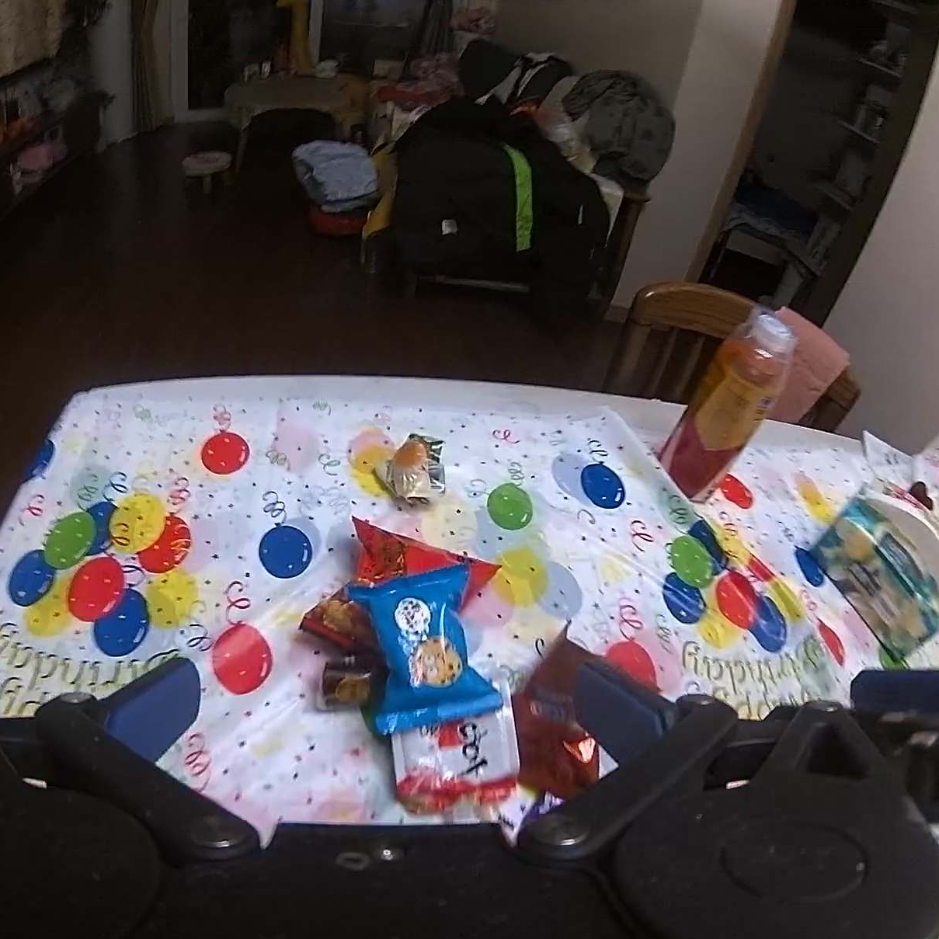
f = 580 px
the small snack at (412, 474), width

5.2 centimeters

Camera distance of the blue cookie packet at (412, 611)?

30.5 centimeters

